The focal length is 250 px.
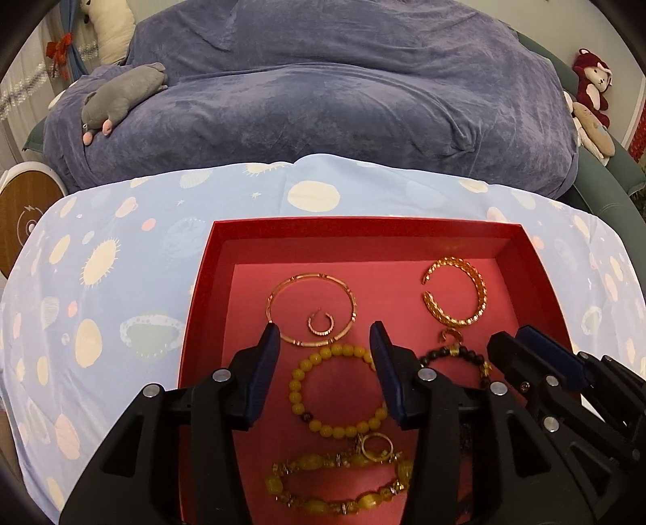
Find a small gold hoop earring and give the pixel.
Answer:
(320, 323)

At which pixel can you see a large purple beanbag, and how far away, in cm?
(323, 100), 55.9 cm

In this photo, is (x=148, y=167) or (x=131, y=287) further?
(x=148, y=167)

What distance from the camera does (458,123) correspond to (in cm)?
56.7

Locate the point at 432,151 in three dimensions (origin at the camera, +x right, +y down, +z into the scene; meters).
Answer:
(0.318, -0.324, 0.626)

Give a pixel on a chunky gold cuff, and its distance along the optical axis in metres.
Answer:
(456, 300), 0.174 metres

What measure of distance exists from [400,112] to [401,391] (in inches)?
27.20

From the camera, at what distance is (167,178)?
0.27 meters

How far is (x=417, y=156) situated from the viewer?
64.4 centimetres

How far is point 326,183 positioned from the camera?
0.25 m

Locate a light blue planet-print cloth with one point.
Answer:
(101, 292)

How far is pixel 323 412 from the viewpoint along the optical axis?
5.17 inches

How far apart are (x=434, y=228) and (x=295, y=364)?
134 mm

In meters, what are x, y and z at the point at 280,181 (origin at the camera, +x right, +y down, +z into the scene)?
(-0.044, -0.084, 0.246)

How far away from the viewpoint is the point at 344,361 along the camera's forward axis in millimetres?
150

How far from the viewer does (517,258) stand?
170mm

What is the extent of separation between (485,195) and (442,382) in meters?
0.27

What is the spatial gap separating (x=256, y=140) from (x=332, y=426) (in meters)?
0.66

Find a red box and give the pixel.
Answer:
(203, 292)

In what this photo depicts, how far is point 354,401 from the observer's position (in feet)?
0.44

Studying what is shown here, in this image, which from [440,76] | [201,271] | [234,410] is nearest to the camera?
[234,410]

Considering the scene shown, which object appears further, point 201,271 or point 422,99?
point 422,99

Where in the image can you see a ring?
(363, 452)
